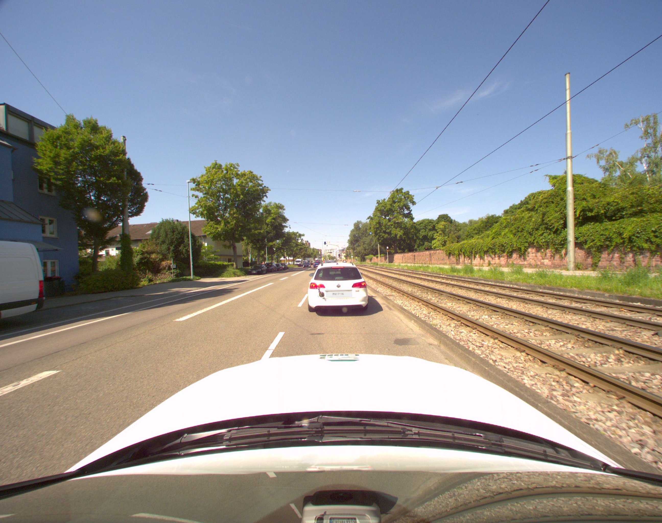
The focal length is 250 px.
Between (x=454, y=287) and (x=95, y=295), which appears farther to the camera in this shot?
(x=95, y=295)

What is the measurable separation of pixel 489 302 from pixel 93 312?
14796 mm

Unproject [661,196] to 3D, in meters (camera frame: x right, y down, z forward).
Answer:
(16.24, -3.12, 12.35)

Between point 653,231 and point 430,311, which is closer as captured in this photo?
point 430,311

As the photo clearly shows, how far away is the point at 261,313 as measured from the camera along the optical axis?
721 centimetres

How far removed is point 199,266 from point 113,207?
15506 mm

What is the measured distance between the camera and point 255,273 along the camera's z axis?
34138 millimetres

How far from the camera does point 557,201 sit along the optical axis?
15.6 meters

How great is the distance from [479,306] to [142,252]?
30.8 meters

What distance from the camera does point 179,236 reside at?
26.7 m

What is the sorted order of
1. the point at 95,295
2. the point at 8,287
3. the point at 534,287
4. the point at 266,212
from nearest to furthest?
the point at 8,287 < the point at 534,287 < the point at 95,295 < the point at 266,212

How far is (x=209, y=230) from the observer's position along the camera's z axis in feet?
99.6

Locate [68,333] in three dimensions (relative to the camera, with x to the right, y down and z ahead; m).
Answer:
(-6.52, 1.77, 6.06)

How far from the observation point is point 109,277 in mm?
15724

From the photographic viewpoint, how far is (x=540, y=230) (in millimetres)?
17429

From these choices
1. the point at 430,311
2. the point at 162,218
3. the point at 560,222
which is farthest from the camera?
the point at 162,218

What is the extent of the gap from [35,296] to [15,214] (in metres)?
8.37

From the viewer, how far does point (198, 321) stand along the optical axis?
21.4ft

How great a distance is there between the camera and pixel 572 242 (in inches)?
595

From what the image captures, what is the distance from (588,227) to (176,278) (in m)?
33.5

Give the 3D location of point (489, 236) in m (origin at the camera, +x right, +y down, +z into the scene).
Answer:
(14.24, -2.13, 22.88)

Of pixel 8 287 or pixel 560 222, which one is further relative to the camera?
pixel 560 222

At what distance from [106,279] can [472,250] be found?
29.7m
